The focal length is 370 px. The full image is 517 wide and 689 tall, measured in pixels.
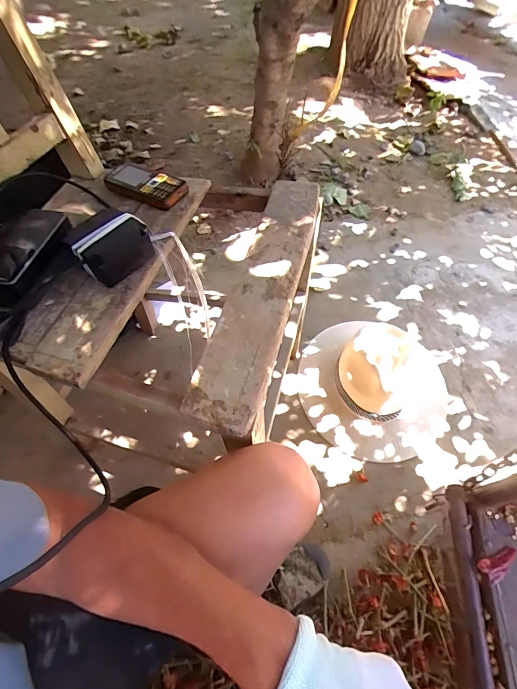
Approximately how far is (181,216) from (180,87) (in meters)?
1.358

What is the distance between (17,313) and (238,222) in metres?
0.872

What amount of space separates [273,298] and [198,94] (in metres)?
1.521

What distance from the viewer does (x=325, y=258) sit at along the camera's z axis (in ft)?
3.598

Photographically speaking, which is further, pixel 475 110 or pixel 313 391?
pixel 475 110

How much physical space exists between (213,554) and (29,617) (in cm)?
18.1

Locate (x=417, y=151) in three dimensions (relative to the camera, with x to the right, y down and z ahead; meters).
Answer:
(0.609, -0.743, 1.406)

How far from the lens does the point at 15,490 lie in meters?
0.296

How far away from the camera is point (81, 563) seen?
284mm

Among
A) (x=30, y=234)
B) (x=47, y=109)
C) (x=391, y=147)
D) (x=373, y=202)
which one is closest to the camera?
(x=30, y=234)

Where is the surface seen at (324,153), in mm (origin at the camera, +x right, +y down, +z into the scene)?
(250, -724, 1383)

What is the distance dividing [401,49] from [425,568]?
1908 millimetres

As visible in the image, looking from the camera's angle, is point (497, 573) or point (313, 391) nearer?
point (497, 573)

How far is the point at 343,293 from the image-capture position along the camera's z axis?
1016 mm

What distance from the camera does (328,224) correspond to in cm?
119.0

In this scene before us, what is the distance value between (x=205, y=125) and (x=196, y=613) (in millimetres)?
1639

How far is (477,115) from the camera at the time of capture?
1482 mm

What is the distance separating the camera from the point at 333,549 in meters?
0.707

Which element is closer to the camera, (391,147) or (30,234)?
(30,234)

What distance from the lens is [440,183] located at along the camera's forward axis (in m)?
1.317

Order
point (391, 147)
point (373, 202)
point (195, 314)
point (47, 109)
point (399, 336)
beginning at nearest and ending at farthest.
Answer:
point (47, 109), point (399, 336), point (195, 314), point (373, 202), point (391, 147)

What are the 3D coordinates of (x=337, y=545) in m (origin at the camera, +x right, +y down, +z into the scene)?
(0.149, 0.380, 0.711)

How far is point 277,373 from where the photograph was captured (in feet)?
1.964
